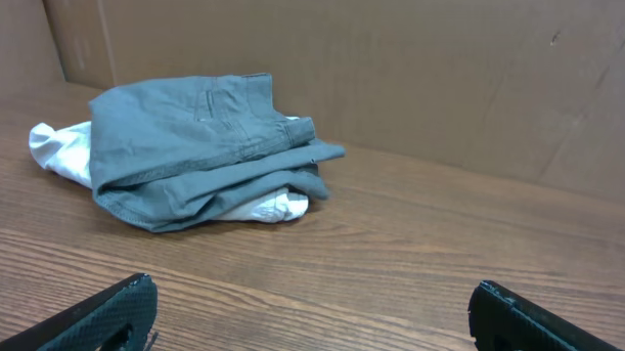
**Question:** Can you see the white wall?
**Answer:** no

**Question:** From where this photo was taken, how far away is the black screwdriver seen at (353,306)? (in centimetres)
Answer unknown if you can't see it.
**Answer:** unknown

